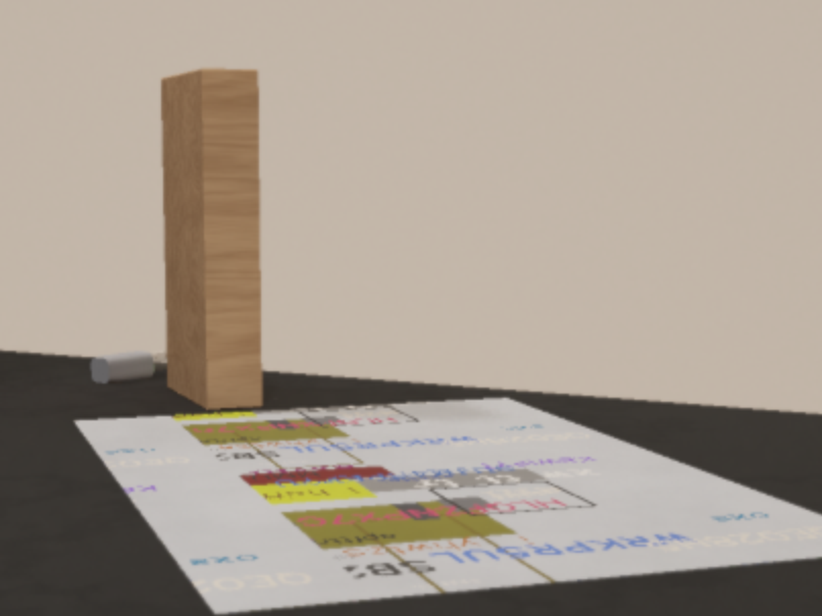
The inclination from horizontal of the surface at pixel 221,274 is 90°.
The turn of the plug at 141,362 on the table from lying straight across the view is 52°.
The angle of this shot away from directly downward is 84°.
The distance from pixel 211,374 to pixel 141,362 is 10.8cm.
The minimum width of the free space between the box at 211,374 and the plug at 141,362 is 3.1cm.
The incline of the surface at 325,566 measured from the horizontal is 0°.
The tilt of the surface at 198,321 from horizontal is 90°.
